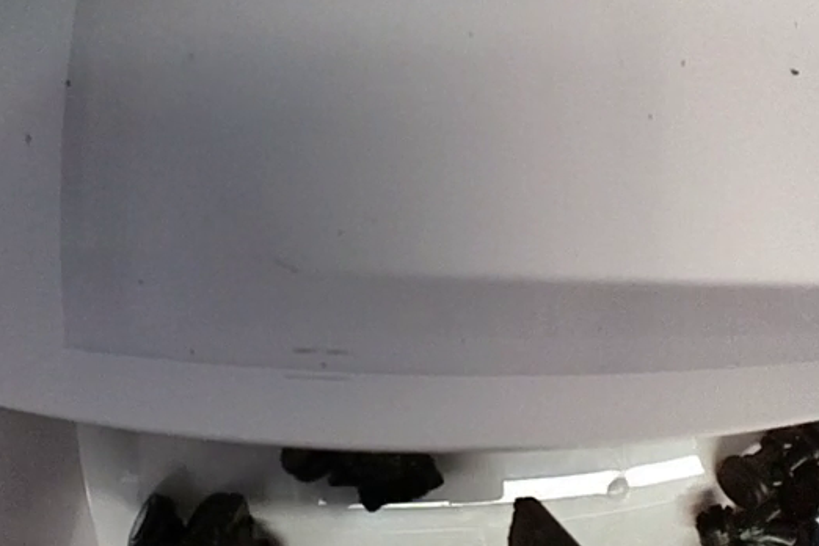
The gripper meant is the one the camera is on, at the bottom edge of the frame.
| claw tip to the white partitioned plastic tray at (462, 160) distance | 7 cm |
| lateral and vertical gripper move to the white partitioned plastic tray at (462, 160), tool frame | 1 cm to the right, then 6 cm up |
